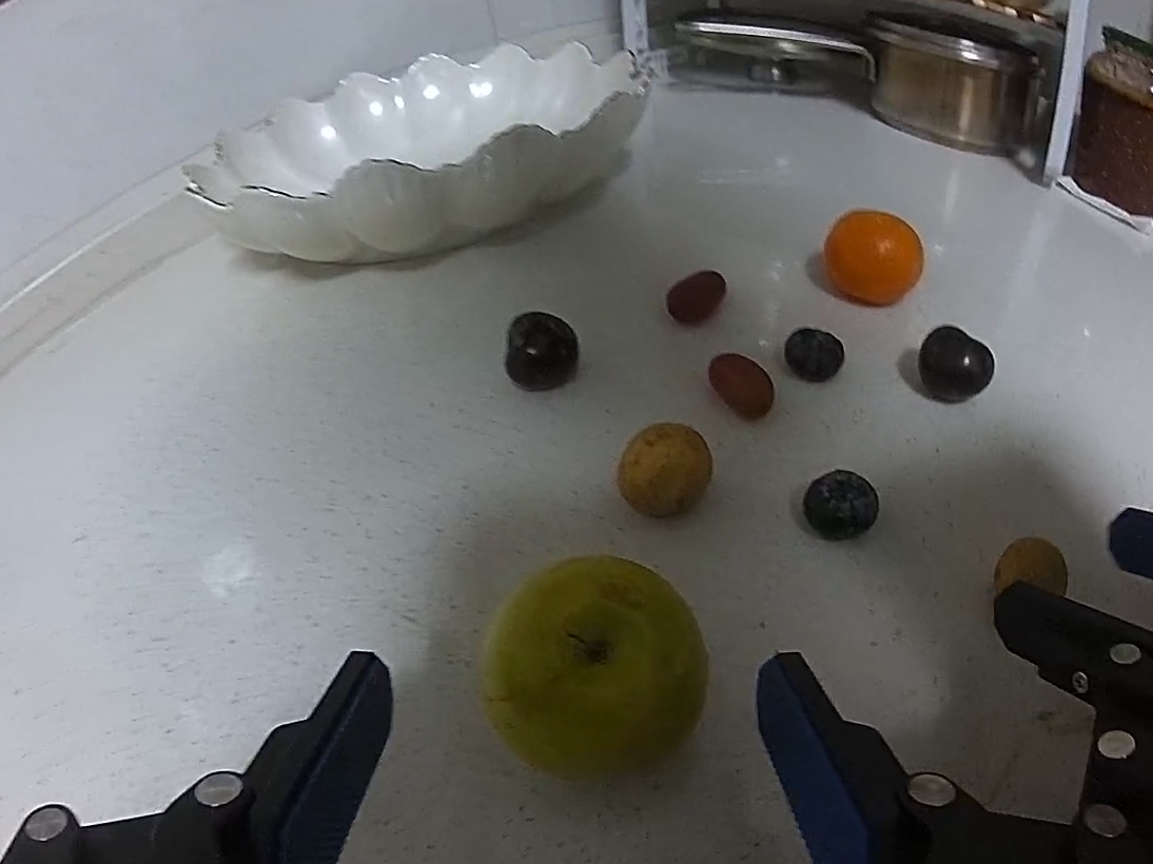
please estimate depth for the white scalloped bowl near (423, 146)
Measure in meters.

That's 0.422 m.

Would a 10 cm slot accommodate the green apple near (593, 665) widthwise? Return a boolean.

True

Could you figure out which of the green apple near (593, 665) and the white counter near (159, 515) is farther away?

The white counter is the more distant one.

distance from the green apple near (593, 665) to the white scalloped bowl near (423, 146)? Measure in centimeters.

The distance is about 43.4 cm.

